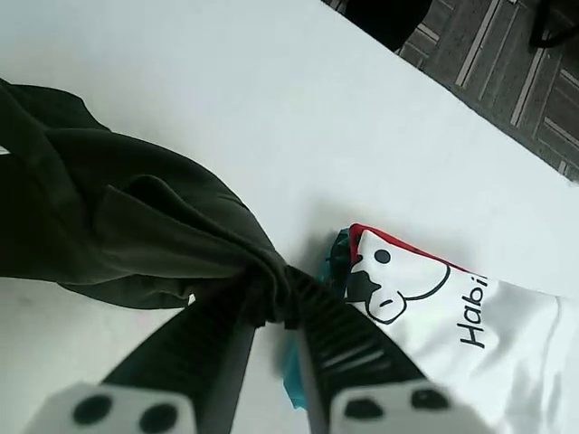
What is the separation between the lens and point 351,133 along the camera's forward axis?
37.0cm

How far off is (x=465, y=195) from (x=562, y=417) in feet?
0.64

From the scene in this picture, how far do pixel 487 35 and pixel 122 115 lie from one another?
4.808 feet

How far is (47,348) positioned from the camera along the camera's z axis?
276mm

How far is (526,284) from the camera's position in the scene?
1.274 ft

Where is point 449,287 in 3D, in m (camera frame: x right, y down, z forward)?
(0.105, 0.048, 0.284)

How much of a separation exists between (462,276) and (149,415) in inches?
10.29

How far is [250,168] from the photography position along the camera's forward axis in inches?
13.35

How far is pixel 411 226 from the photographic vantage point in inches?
14.50

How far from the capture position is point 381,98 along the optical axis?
0.39m

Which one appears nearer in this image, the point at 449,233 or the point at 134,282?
the point at 134,282

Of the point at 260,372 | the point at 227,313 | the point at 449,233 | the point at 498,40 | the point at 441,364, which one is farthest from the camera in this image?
the point at 498,40

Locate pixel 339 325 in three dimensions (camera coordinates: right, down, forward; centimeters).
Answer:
(1.1, 2.8, 10.4)

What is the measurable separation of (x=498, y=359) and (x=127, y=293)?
255 mm

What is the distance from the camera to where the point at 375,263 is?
27.5 centimetres

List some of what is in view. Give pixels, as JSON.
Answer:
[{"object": "black shirt", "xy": [128, 235]}]

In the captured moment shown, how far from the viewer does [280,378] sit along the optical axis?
1.026 ft

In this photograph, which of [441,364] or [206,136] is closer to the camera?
[441,364]
